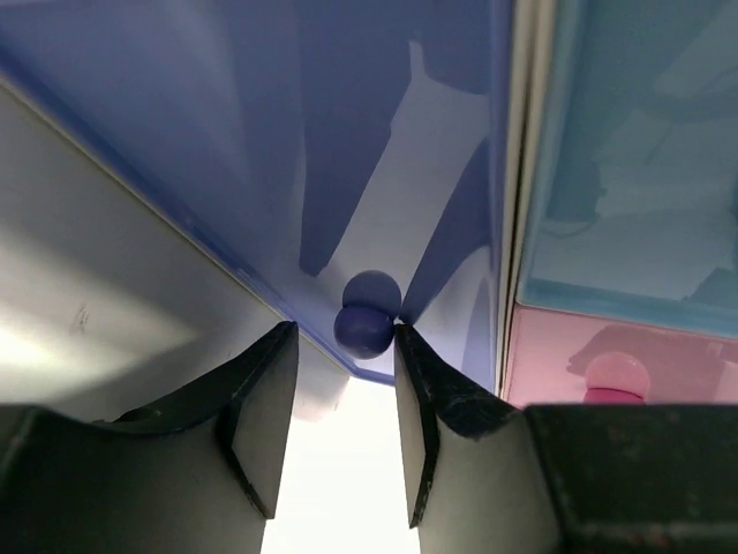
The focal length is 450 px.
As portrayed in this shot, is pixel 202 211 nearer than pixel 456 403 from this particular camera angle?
No

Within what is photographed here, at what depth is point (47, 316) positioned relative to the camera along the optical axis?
87 millimetres

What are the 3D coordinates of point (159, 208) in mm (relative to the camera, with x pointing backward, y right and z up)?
(-115, -51, 19)

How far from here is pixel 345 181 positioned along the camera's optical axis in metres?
0.085

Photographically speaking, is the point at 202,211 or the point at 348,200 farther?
the point at 202,211

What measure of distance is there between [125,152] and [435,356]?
0.277 feet

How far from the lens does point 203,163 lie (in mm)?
94

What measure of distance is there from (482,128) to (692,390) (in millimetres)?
114

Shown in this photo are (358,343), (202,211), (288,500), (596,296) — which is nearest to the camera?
(596,296)

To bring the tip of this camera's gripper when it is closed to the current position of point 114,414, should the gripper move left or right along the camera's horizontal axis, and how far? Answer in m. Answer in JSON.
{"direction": "left", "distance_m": 0.050}

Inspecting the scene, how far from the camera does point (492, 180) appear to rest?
7.2 centimetres

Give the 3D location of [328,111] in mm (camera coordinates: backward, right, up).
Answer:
(-68, -5, 26)

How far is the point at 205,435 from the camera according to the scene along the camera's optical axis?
0.205 ft

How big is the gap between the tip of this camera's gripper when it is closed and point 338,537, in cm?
18.9

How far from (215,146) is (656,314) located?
0.096m

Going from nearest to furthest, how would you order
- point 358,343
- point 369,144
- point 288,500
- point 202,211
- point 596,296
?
1. point 369,144
2. point 596,296
3. point 202,211
4. point 358,343
5. point 288,500

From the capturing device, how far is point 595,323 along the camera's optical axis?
0.105 meters

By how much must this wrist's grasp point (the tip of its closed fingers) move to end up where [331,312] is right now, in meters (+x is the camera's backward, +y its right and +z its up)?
(-0.007, -0.005, 0.006)

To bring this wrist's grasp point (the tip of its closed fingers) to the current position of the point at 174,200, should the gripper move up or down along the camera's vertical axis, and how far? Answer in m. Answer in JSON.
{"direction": "up", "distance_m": 0.037}

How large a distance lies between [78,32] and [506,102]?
0.063 meters

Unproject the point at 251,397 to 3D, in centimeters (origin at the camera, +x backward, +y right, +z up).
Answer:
(-8.7, -2.1, -2.2)

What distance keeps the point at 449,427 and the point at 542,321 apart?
2.34 inches

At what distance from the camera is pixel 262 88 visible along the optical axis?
2.65 inches

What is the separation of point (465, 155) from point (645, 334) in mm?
67

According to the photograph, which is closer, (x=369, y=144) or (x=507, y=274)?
(x=369, y=144)

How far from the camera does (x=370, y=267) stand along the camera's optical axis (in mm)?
116

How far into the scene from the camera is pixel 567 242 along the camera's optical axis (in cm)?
8.0
